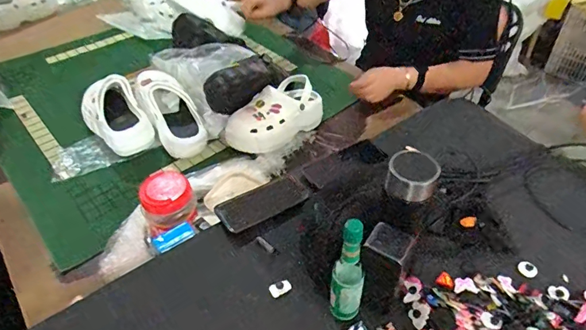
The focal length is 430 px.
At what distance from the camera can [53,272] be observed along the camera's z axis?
2.549ft

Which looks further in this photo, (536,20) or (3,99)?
(536,20)

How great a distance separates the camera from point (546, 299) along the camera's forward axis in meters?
0.590

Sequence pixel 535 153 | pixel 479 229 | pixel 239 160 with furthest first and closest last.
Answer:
1. pixel 239 160
2. pixel 535 153
3. pixel 479 229

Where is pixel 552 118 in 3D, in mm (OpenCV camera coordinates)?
(1242, -224, 2035)

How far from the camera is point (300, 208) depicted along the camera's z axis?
2.341 ft

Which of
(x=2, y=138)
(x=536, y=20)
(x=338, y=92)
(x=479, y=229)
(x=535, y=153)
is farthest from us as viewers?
(x=536, y=20)

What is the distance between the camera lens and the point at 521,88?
2.110 metres

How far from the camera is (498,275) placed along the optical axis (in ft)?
2.034

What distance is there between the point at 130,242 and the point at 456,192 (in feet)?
1.891

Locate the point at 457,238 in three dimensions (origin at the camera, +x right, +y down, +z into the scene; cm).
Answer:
(26.0, 11.6, 67.5)

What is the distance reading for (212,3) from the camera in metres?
1.232

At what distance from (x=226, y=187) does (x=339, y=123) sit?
0.371 m

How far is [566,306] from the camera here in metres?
0.581

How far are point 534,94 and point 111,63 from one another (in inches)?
74.68

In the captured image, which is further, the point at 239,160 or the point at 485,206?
the point at 239,160

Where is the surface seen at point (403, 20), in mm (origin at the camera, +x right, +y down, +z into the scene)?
(304, -398, 1170)

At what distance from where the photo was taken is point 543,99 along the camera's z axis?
203.6 centimetres

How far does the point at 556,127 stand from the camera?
2.034 metres

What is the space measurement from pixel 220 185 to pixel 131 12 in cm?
89.6

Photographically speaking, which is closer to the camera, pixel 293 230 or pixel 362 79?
pixel 293 230

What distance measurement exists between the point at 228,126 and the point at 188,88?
18.6cm
